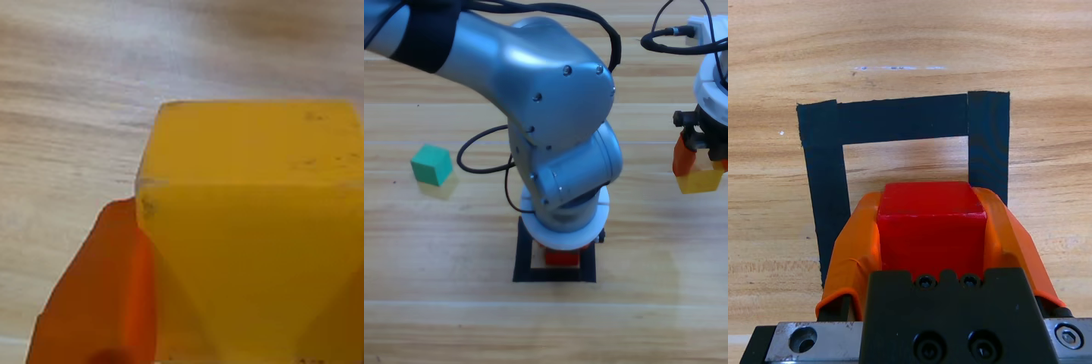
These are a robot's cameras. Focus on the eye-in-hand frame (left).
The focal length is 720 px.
Q: distance between the yellow cube at (258,229) and the surface at (67,78)? -> Approximately 5 in.
Give me the direct distance from the surface at (139,129) to the surface at (333,201). -> They're about 5 in apart.
Distance between the surface at (339,33) and the surface at (105,300) please -> ~6 in
distance from camera to the yellow cube at (258,229)? -> Close to 5 in.
What's the z-distance of the surface at (350,223) from the camera? -> 5 in or so.
If you measured from the camera, would the surface at (333,201) or the surface at (339,33) be closer? -> Should be the surface at (333,201).
What is the direct line distance between the surface at (350,223) and the surface at (125,17)? -> They're about 5 in apart.
